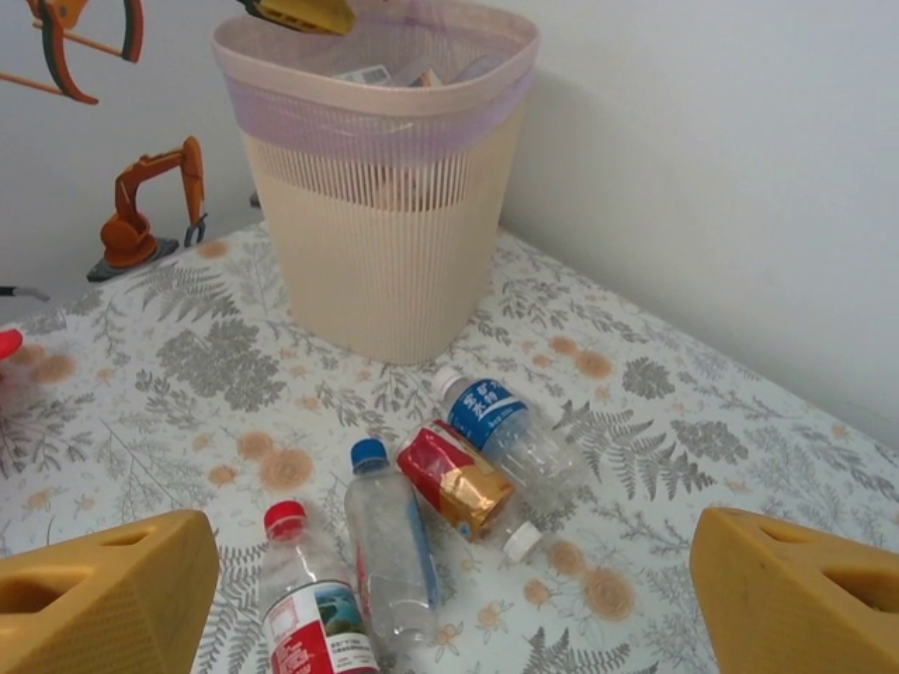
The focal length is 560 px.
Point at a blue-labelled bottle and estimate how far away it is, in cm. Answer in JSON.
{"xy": [395, 565], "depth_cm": 38.8}
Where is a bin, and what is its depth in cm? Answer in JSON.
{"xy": [382, 181], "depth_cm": 43.5}
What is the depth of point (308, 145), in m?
0.427
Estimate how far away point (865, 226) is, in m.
0.529
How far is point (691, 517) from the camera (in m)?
0.488
